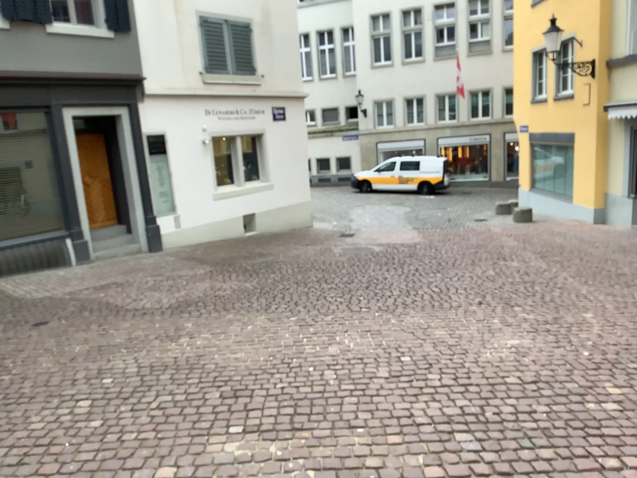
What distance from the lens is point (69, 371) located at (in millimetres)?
4285

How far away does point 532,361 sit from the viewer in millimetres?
4094

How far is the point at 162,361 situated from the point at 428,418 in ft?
7.65

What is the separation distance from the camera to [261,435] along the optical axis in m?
3.03

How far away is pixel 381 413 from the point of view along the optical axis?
10.7ft

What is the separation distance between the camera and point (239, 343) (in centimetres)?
486

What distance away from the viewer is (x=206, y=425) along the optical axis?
318 cm

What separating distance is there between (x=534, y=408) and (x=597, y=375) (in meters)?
0.81

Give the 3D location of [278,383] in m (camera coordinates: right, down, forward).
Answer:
(-0.25, 1.04, 3.81)

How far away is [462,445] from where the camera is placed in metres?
2.86

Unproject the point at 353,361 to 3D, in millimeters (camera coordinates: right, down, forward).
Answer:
(323, 976, 4219)

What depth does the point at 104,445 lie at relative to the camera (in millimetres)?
2980

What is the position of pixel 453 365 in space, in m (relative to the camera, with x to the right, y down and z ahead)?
(1.07, 0.97, 4.04)

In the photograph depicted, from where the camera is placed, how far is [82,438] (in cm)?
307
